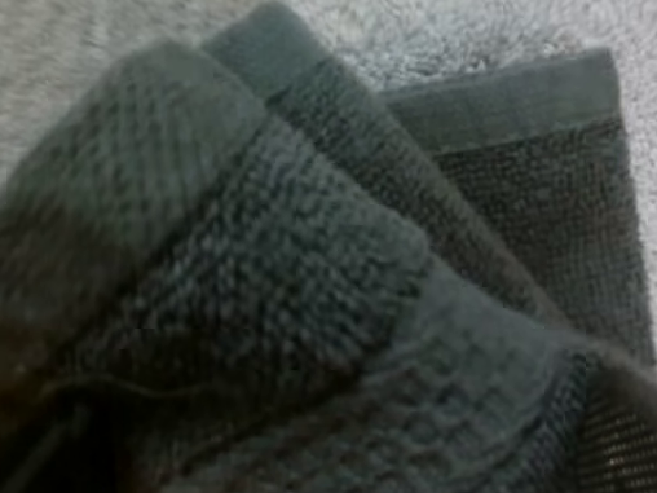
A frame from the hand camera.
Tell me which of the surface at x=462, y=158 and the surface at x=343, y=466 sits nearer to the lens.

surface at x=343, y=466

I need the depth offset of the surface at x=488, y=277 relative to the surface at x=314, y=186, please. Measure in m. Just the number.

0.033

Report the depth value at the surface at x=602, y=489. Measure in m. Just the number.

0.088

The surface at x=343, y=57 or the surface at x=340, y=198, farther from camera?

surface at x=343, y=57

Straight-line distance, the surface at x=462, y=158 to the surface at x=343, y=57 (m)? Just the number.

0.046

